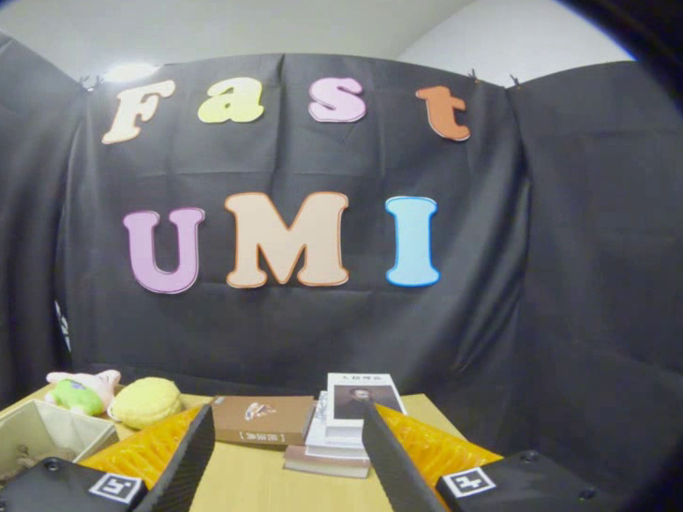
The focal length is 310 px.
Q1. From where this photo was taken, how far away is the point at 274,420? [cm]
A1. 52.3 cm.

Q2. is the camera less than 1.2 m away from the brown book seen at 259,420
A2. Yes.

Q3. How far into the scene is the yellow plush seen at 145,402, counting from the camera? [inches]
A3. 18.8 in.

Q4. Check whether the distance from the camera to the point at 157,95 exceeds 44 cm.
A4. Yes.

